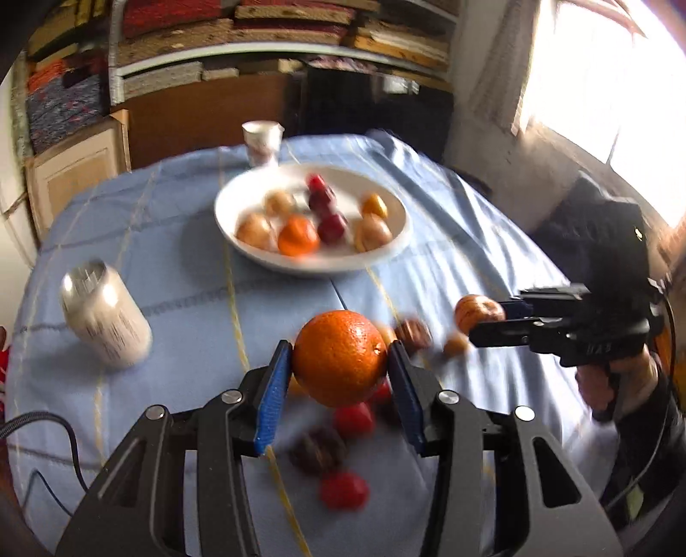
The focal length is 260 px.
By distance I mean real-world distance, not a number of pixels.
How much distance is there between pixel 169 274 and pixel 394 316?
25.7 centimetres

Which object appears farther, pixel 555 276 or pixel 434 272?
pixel 555 276

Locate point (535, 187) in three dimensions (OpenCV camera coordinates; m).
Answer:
(1.098, -0.534, 1.101)

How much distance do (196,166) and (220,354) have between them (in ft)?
1.427

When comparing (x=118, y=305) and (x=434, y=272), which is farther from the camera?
(x=434, y=272)

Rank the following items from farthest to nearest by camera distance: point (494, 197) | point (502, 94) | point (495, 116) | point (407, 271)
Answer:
point (494, 197), point (495, 116), point (502, 94), point (407, 271)

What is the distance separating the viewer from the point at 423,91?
1169mm

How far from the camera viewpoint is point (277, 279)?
0.277 meters

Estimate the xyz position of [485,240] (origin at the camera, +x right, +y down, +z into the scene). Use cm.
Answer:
(24.6, -7.1, 39.0)

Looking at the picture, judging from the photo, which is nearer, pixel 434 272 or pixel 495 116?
pixel 434 272

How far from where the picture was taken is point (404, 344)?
22.7 cm

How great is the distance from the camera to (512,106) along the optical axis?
0.933m

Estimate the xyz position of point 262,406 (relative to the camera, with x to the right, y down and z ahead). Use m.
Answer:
(-0.024, 0.039, 0.073)

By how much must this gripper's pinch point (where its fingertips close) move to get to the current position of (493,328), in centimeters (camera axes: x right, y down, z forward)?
(10.1, -0.4, 2.0)

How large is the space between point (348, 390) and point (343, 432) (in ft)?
0.295

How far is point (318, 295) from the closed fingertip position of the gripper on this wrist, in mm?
144

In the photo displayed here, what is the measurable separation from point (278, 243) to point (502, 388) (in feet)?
0.923

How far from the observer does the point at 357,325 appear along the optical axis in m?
0.113

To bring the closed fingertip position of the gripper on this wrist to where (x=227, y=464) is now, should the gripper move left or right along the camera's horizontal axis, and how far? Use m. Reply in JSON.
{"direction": "left", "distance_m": 0.027}

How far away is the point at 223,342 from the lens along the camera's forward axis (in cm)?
21.8

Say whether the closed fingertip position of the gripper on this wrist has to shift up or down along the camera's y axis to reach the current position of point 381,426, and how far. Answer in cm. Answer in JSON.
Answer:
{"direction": "down", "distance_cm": 8.0}

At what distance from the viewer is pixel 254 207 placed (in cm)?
35.2

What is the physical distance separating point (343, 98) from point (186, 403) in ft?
4.451

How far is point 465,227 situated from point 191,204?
1.508 ft

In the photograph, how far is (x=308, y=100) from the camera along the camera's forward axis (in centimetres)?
102.5

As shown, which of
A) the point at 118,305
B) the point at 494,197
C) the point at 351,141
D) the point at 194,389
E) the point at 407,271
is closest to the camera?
the point at 118,305

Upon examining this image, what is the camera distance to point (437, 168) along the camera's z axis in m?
0.563
